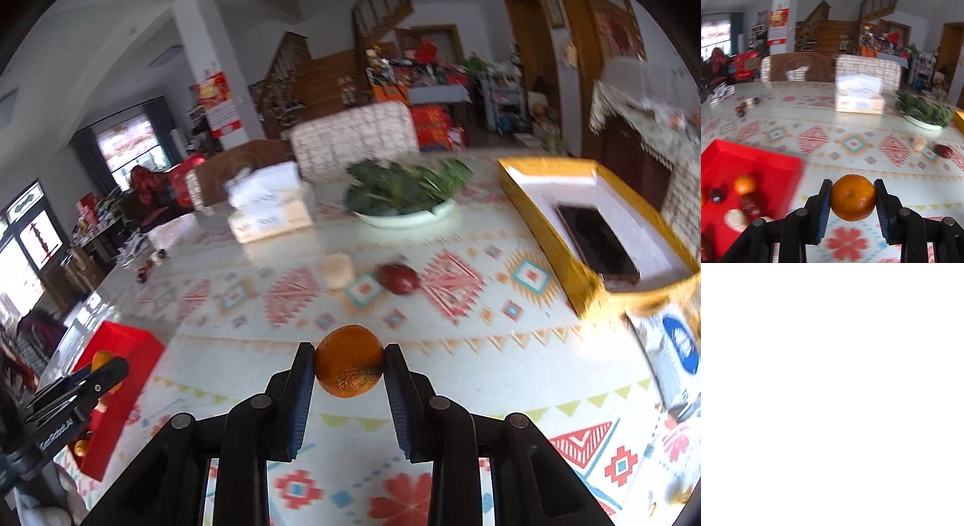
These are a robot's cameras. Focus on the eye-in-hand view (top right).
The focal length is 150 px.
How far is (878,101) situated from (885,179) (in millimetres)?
245

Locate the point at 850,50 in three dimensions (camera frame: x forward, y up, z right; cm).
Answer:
(303.3, 185.1, 33.9)

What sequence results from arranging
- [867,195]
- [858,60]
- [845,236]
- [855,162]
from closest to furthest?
[867,195] < [845,236] < [855,162] < [858,60]

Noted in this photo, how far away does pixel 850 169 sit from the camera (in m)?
0.26

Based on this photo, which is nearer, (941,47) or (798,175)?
(798,175)

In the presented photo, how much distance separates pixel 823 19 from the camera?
3.75m

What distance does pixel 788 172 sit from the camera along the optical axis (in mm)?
249

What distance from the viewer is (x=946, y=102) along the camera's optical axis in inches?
95.98

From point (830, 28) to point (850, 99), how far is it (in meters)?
4.22

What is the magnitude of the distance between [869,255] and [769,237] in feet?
0.48

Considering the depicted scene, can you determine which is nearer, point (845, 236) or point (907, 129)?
point (845, 236)

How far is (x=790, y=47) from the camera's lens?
7.681 ft

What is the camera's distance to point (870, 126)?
383 millimetres

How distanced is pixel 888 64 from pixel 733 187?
0.97 m

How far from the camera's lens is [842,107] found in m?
0.42

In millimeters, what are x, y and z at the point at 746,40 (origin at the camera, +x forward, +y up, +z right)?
(4975, 4091, -3977)

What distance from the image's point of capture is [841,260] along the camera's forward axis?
0.434 feet

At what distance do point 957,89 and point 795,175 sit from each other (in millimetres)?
3268

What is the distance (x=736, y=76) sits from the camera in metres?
2.22

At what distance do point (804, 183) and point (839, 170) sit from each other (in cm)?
6.6

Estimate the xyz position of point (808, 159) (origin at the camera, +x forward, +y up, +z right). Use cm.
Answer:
(28.0, -5.2, -4.7)

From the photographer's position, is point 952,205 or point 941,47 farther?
point 941,47

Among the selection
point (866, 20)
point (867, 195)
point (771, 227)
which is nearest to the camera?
point (771, 227)
